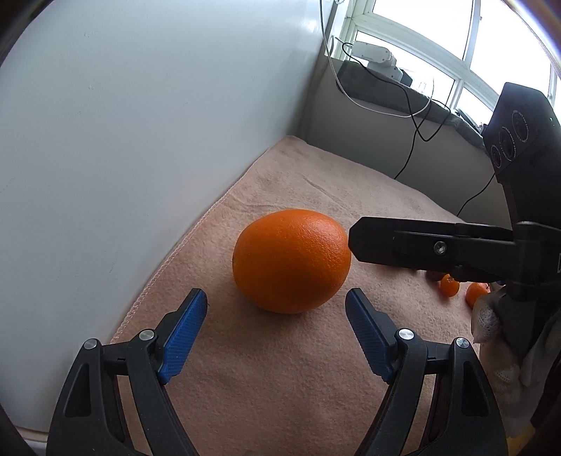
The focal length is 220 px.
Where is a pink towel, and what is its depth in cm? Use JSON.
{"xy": [267, 383], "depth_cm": 9.9}
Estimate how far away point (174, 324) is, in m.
0.080
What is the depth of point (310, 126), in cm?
48.0
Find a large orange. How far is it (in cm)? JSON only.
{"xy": [291, 260], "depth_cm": 10.7}
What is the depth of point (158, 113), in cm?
7.8
